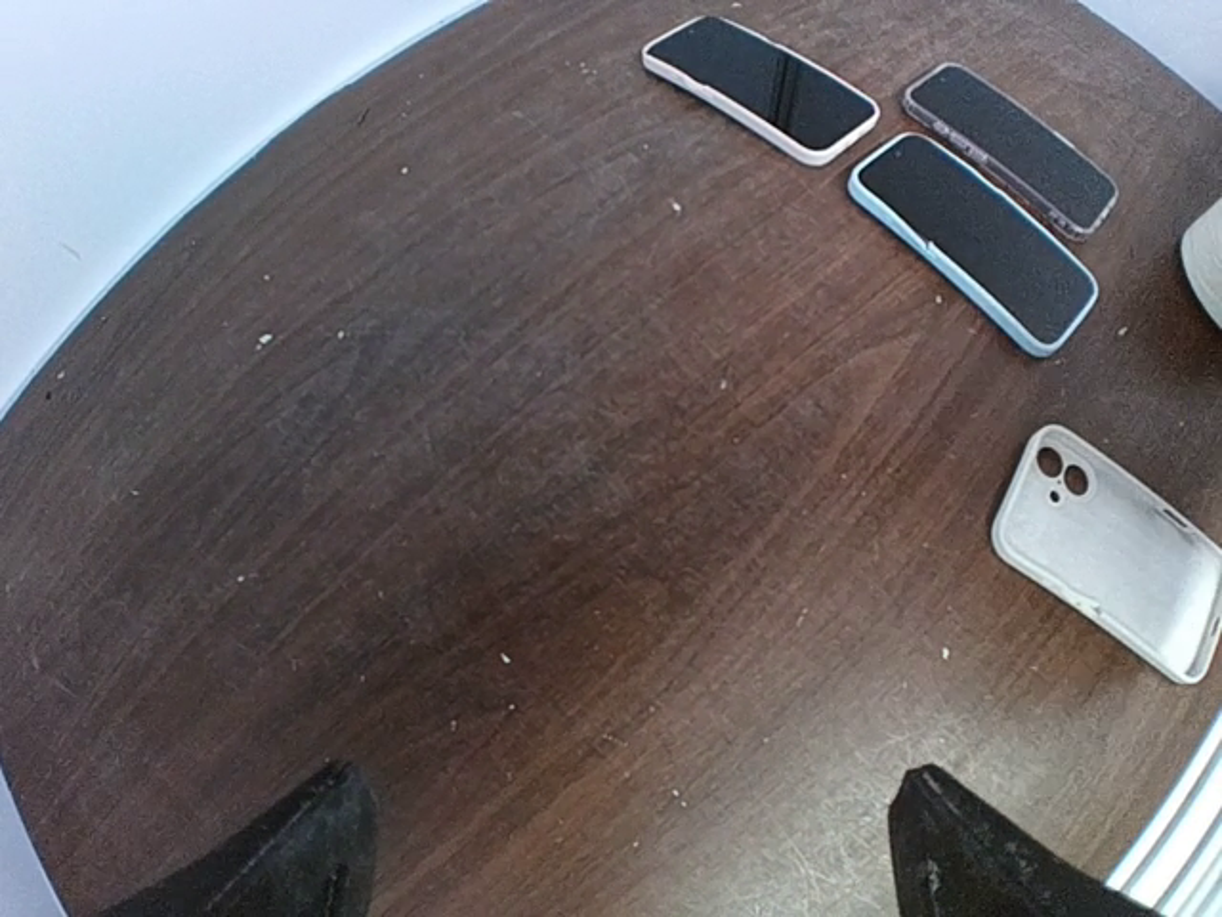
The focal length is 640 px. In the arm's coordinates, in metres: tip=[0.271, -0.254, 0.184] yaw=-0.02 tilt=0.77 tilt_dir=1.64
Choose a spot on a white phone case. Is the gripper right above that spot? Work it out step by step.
White phone case: pixel (1110, 549)
Going straight down, the gripper lands at: (668, 740)
Gap right in the picture ≈ 0.224 m
Gap up in the picture ≈ 0.072 m
Picture right, in the arm's axes = (cos(yaw), sin(yaw)) = (cos(-0.02), sin(-0.02)) = (1.000, -0.020)
Picture up, in the arm's axes = (-sin(yaw), cos(yaw)) = (0.020, 1.000)
Move = gap right × picture right + gap up × picture up = 0.224 × (1.000, -0.020) + 0.072 × (0.020, 1.000) = (0.225, 0.068) m
Goal = tip + move = (0.271, -0.254) + (0.225, 0.068) = (0.496, -0.186) m
Length of the move = √(0.225² + 0.068²) = 0.235 m
Lined up (within 0.02 m)? 0.235 ≥ 0.02, so no
